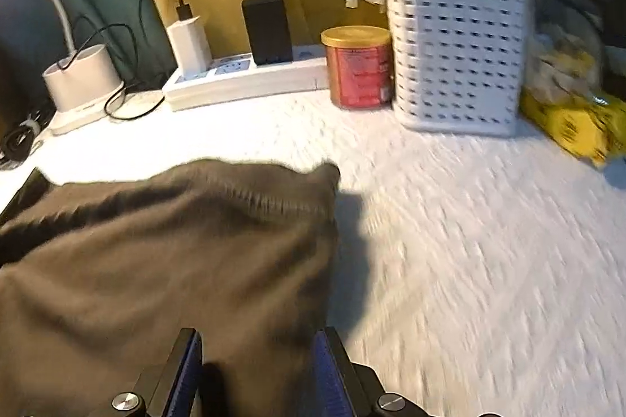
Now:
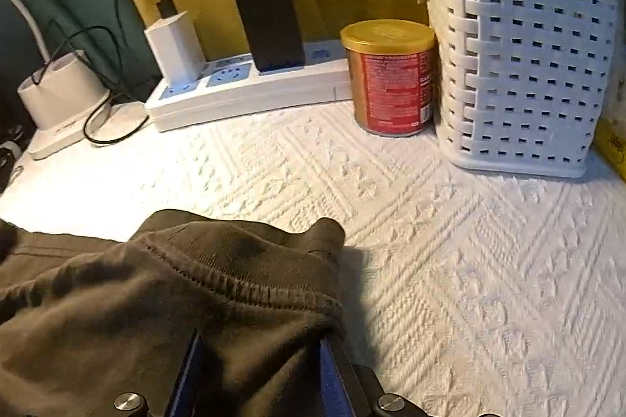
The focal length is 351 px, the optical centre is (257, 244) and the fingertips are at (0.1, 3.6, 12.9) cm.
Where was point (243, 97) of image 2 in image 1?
[243, 84]
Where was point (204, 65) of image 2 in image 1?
[211, 61]
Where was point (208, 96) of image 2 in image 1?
[215, 83]
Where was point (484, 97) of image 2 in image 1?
[423, 73]
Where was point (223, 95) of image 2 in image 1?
[227, 82]
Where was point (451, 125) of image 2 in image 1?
[401, 97]
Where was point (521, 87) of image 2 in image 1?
[450, 65]
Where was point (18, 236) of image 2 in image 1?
[49, 187]
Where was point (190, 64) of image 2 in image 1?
[201, 58]
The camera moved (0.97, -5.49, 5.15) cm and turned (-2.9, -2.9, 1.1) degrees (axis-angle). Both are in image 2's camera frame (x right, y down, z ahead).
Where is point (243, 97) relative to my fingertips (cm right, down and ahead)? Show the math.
In image 1: (243, 84)
Lens distortion: too large to triangulate
Depth ≈ 23.9 cm
Right of the camera ≈ -1.0 cm
Down from the camera ≈ -10.7 cm
Offset = (right, down, depth) − fingertips = (-1.0, -10.7, 23.9) − (0.1, 3.6, 12.9) = (-1.1, -14.3, 11.0) cm
Between the fingers? no
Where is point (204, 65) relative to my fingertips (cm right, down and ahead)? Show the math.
In image 1: (211, 61)
Lens distortion: too large to triangulate
Depth ≈ 26.9 cm
Right of the camera ≈ -4.5 cm
Down from the camera ≈ -15.4 cm
Offset = (right, down, depth) − fingertips = (-4.5, -15.4, 26.9) − (0.1, 3.6, 12.9) = (-4.6, -19.0, 14.0) cm
Between the fingers? no
